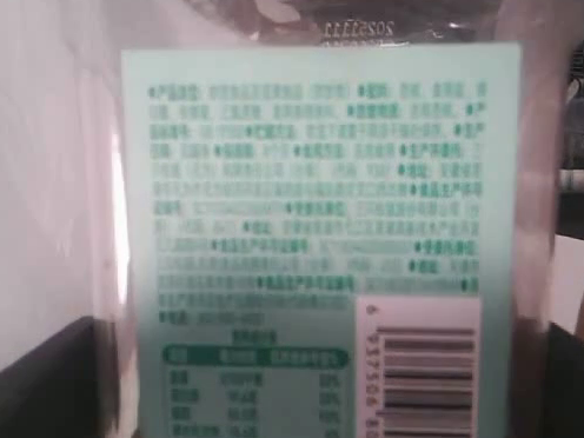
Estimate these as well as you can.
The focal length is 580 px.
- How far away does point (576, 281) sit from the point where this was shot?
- around 55.8 cm
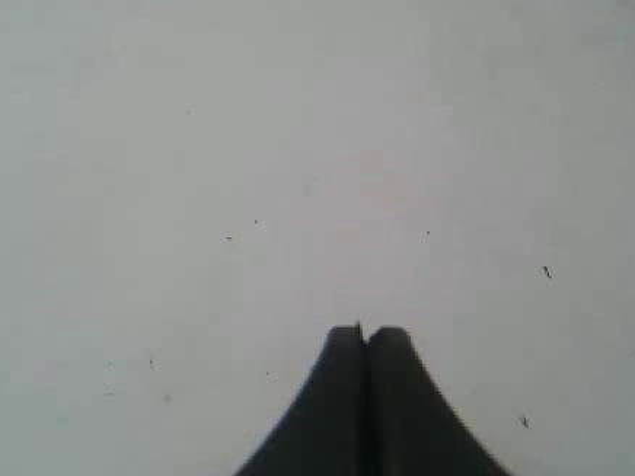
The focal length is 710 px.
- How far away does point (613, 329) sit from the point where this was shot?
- around 30.7 cm
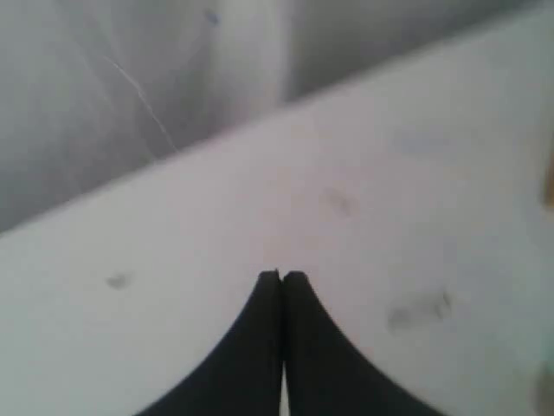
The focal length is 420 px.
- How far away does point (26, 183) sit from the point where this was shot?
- around 64.4 cm
